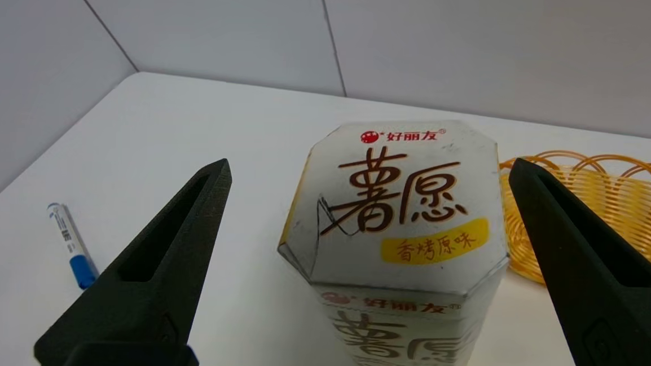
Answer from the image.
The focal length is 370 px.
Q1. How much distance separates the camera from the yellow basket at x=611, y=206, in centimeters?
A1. 27.1

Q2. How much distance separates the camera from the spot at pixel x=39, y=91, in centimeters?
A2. 53.1

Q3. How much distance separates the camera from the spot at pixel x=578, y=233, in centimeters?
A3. 8.2

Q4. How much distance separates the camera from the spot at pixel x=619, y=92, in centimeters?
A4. 31.3

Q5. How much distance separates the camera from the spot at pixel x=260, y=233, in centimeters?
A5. 37.1

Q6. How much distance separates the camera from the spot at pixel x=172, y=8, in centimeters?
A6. 48.3

